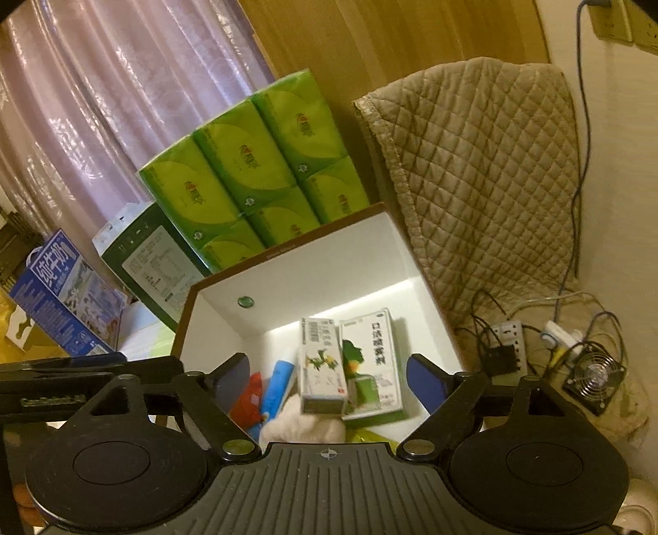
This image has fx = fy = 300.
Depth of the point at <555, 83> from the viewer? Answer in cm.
34.9 cm
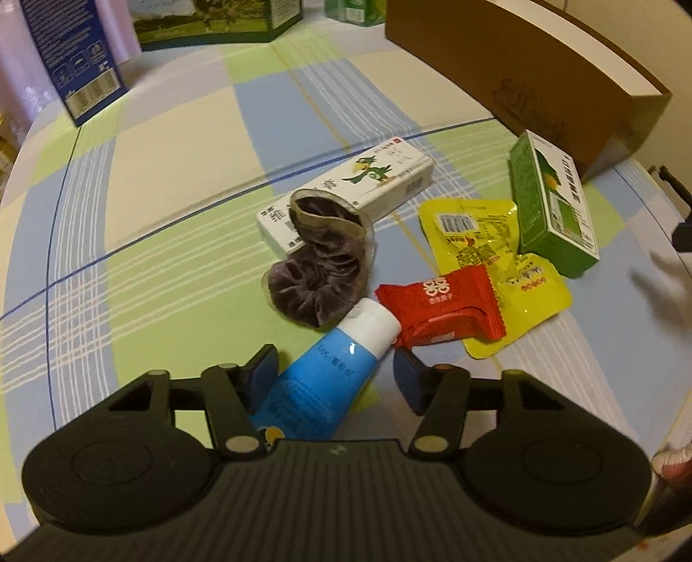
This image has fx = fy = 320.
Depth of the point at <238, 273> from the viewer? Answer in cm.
20.4 cm
